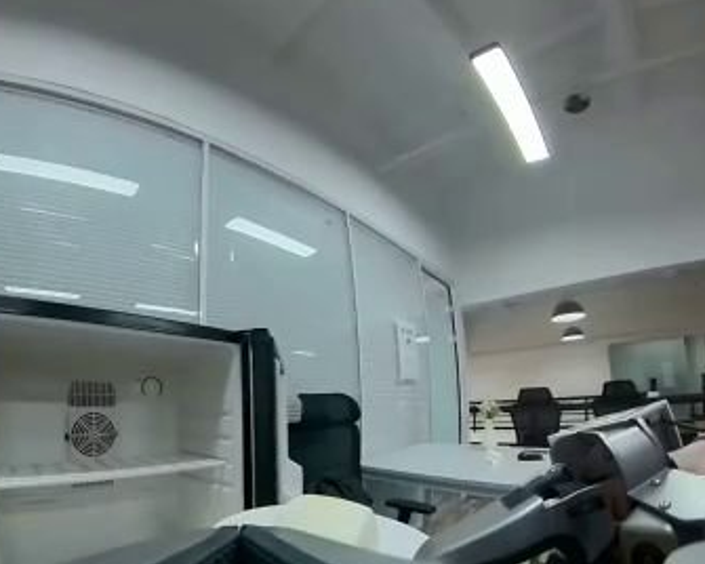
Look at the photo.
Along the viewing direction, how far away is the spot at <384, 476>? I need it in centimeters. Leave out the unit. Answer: 135.0
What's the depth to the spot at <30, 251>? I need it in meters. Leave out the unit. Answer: 0.653
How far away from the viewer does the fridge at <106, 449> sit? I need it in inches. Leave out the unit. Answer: 14.4
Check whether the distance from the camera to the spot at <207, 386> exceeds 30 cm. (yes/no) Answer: yes
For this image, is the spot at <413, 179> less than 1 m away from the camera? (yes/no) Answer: no
